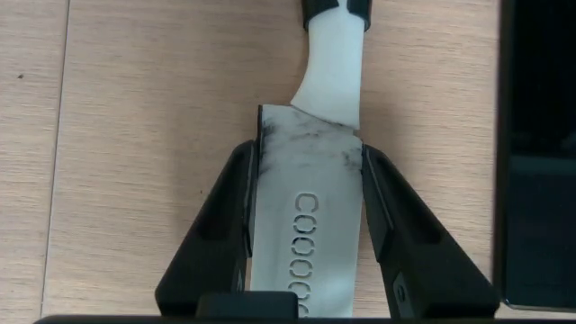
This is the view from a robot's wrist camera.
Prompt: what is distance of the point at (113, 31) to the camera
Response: Approx. 5.0 in.

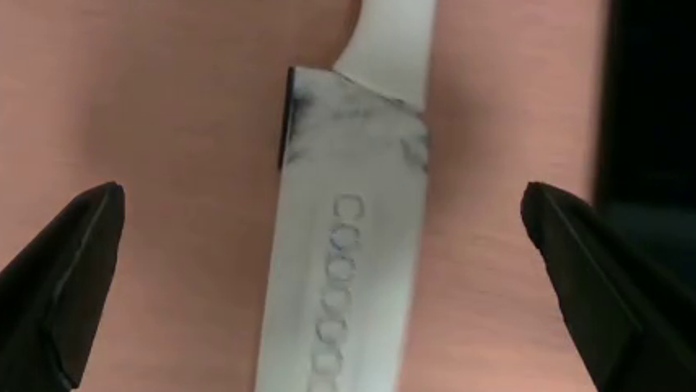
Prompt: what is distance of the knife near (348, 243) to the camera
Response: Approx. 6.0 in.

